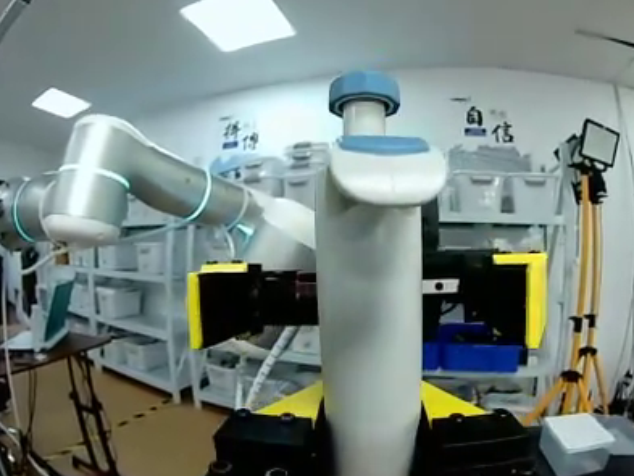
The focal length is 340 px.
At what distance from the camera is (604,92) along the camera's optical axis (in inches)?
71.17

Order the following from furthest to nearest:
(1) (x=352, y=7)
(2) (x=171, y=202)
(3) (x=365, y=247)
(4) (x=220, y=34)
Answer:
1. (4) (x=220, y=34)
2. (1) (x=352, y=7)
3. (2) (x=171, y=202)
4. (3) (x=365, y=247)

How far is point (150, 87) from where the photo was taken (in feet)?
9.074

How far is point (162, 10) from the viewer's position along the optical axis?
67.42 inches

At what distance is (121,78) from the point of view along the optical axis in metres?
2.513

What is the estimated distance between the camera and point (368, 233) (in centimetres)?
7.2

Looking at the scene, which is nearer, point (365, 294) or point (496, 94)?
point (365, 294)

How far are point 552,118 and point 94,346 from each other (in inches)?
121.31

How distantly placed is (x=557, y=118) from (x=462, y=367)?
1.931m

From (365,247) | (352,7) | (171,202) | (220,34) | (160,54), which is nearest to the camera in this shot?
(365,247)

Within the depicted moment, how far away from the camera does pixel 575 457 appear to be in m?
0.334

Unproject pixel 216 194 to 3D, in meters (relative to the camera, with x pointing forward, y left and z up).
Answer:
(0.618, 0.189, 0.082)

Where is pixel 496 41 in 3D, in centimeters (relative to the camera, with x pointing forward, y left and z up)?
(181.7, -115.0, 139.2)

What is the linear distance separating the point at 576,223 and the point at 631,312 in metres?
1.061

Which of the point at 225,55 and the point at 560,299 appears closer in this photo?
the point at 560,299

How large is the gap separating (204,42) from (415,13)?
150.5 cm

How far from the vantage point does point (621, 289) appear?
1685 mm

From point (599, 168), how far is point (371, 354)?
2.002 meters

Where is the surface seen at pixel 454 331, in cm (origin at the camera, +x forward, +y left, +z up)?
(199.7, -86.9, -59.9)

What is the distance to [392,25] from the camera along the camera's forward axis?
6.211 feet

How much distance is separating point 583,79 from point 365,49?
1.764 m

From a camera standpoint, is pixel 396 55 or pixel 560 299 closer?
pixel 560 299

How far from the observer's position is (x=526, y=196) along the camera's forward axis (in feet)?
5.119
